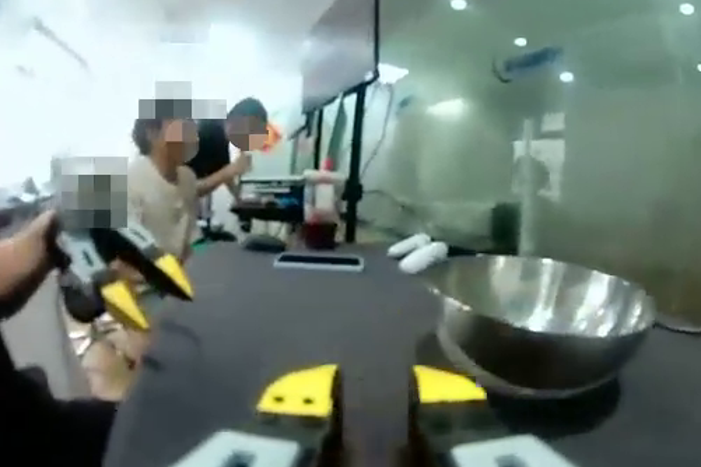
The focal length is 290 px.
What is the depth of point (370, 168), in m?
1.477
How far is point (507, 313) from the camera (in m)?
0.268
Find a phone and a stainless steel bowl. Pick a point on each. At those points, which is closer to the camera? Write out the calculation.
Phone: pixel (290, 259), depth ~ 55.2 cm
Stainless steel bowl: pixel (589, 315), depth ~ 22.0 cm
Depths: 22.0 < 55.2
Closer to the camera: stainless steel bowl
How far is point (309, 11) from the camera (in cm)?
219.8
